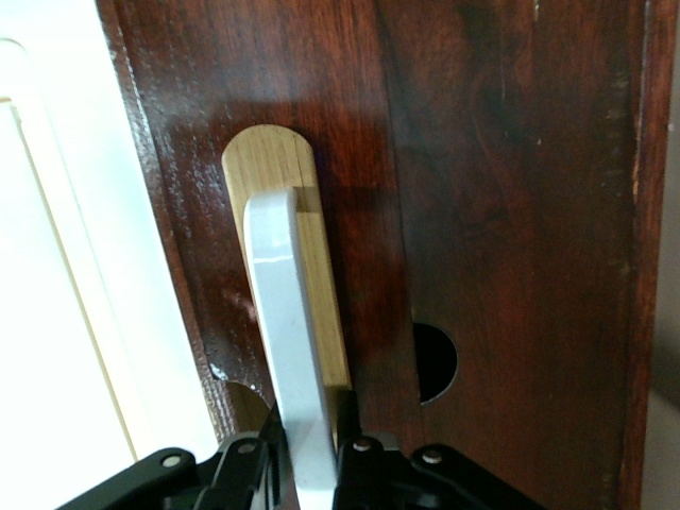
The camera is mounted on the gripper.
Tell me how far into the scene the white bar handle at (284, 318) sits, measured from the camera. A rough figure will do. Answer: 13cm.
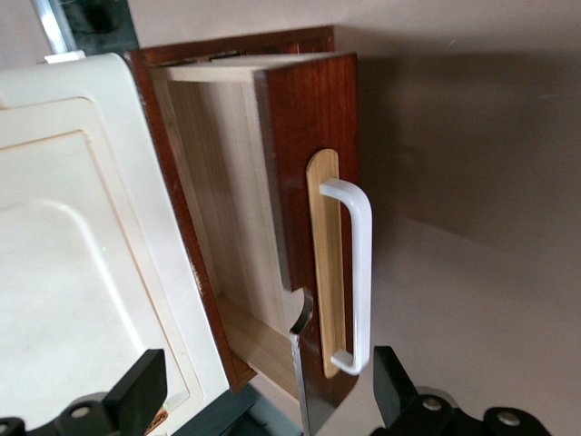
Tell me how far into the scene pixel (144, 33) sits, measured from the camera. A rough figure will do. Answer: 63cm.
